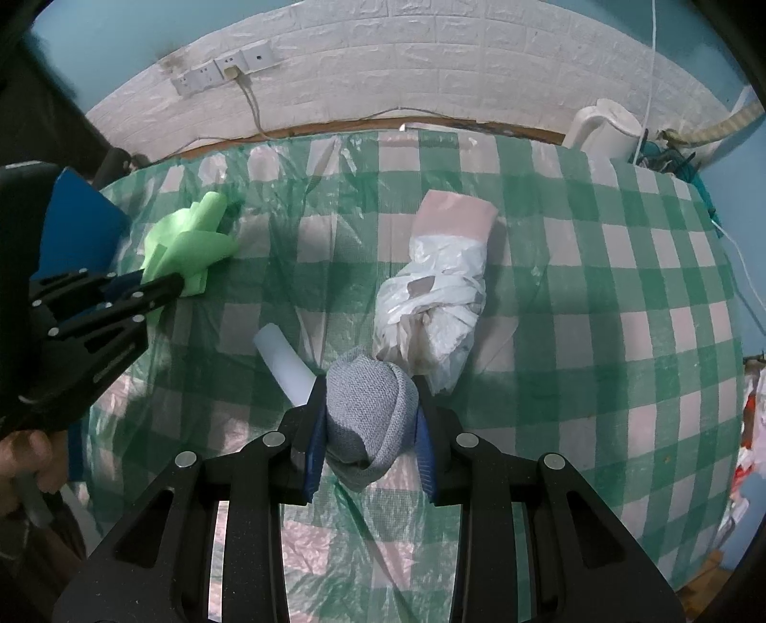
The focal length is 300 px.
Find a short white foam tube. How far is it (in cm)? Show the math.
Pixel: (283, 360)
Edge pixels: (271, 374), (298, 355)
Span in the image = √((298 - 271)² + (374 - 355)²) = 33 px
Physical span ≈ 2.0 cm
Distance from the camera = focal length · physical span / span in the image = 300 · 2.0 / 33 = 18.2 cm
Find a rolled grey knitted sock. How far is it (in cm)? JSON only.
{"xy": [369, 408], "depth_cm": 9.3}
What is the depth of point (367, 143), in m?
0.20
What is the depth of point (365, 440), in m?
0.09
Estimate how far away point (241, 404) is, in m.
0.17
